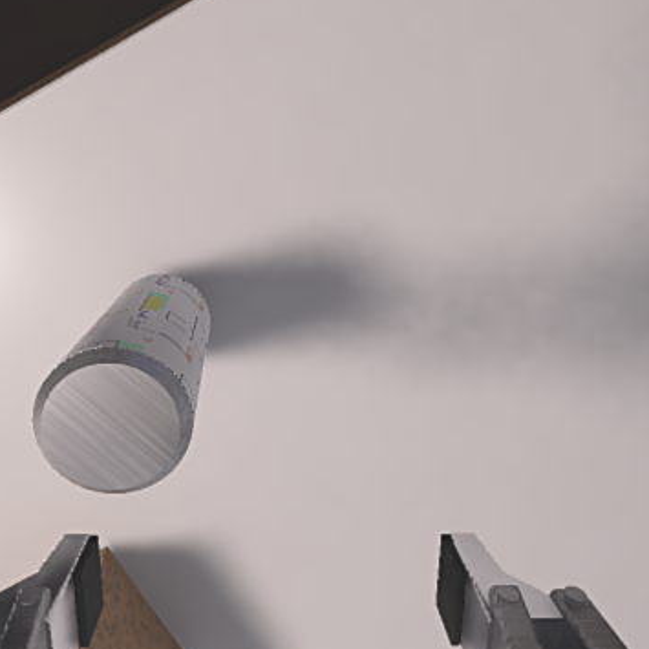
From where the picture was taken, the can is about 17.9 cm away.
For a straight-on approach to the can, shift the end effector 4.6 cm left and 3.5 cm up.
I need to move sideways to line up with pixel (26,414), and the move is 14.0 cm left.
